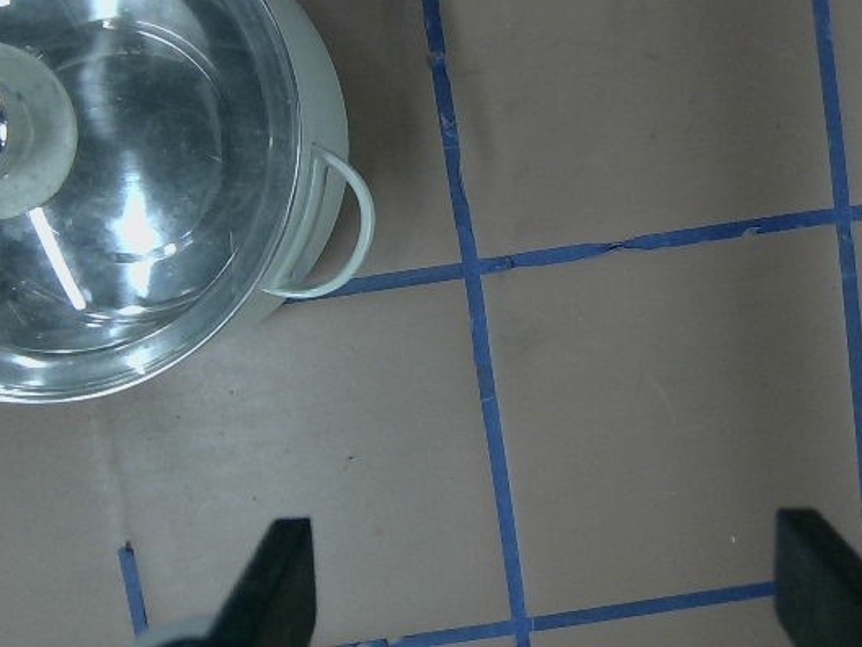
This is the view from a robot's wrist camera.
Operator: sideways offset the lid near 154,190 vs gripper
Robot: 19.6 cm left
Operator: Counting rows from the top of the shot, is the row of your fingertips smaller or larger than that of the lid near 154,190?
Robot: larger
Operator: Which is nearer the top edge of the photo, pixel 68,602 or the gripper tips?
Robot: the gripper tips
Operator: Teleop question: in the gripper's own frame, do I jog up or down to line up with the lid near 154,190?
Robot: up
